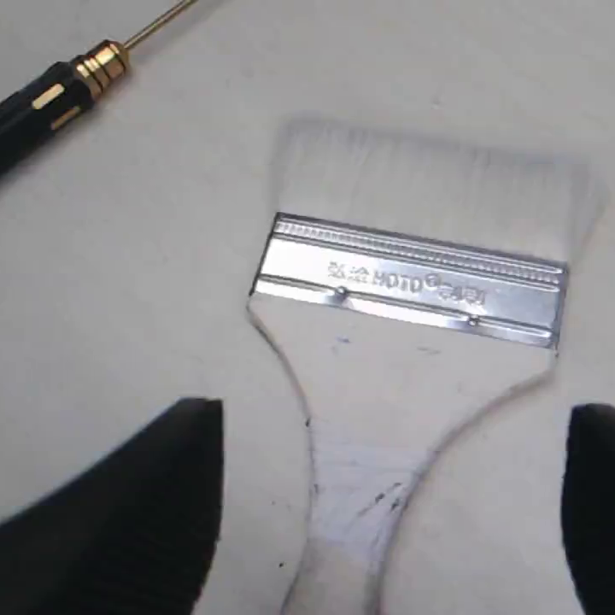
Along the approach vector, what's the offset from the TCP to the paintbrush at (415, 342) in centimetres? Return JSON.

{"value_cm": 10.6}

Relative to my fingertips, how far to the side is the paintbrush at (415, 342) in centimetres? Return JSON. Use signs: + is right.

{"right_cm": 0.7}

